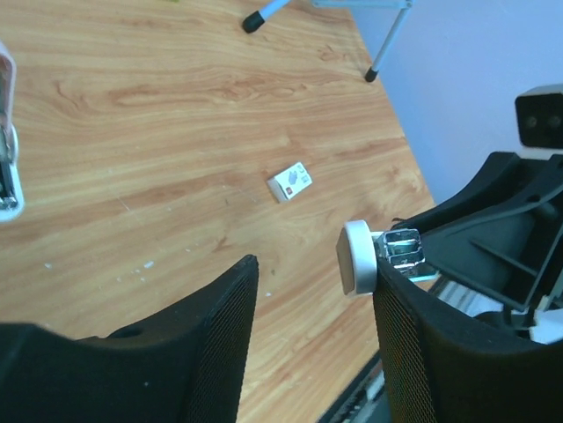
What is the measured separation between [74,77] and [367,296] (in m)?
0.40

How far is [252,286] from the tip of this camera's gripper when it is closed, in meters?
0.03

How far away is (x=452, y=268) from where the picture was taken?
20.4 cm

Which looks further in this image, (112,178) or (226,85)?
(226,85)

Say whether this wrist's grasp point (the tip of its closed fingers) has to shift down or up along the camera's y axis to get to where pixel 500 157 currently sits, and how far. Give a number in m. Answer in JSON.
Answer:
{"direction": "up", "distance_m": 0.058}

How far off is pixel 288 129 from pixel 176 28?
0.17m

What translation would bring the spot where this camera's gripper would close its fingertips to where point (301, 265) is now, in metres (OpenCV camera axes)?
(0.011, 0.042, 0.288)

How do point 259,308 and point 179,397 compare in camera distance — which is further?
point 259,308

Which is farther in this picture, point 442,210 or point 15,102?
point 15,102

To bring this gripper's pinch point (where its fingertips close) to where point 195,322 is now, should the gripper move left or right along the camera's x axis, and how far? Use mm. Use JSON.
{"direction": "left", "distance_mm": 31}

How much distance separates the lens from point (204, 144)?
400 millimetres

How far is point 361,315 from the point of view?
478 mm

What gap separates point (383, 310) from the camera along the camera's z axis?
0.378 ft

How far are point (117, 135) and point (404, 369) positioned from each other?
321 millimetres

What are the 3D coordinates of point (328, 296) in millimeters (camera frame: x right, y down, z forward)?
(57, 102, 450)

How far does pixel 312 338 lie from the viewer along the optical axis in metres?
0.41

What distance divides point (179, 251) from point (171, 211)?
0.124 feet

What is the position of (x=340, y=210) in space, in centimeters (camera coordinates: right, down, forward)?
(8.3, -0.2, 52.1)

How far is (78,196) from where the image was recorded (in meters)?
0.30

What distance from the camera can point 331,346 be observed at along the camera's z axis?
427 mm

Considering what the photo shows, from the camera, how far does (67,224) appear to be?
292 millimetres

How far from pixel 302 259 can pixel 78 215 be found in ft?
0.76

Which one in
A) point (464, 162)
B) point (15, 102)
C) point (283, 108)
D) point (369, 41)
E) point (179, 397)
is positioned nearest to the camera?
point (179, 397)

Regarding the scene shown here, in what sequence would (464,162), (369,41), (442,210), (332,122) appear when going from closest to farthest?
1. (442,210)
2. (332,122)
3. (464,162)
4. (369,41)

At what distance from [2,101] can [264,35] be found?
0.36 m

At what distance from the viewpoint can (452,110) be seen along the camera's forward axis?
0.71 m

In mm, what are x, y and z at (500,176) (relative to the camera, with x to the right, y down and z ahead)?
(148, -23, 243)
